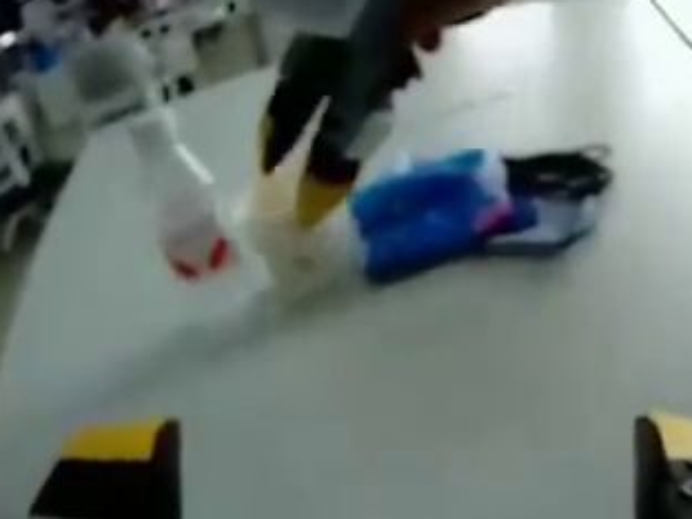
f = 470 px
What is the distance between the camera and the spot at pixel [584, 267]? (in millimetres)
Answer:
approx. 329 millimetres
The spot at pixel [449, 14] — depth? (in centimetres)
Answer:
approx. 21.5 centimetres
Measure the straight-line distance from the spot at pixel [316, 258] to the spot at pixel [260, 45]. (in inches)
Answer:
approx. 118.5 inches
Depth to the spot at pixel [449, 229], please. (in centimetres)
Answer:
approx. 36.9 centimetres
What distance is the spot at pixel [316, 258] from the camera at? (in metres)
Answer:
approx. 0.359 metres
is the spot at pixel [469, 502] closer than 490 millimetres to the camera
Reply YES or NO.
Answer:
YES
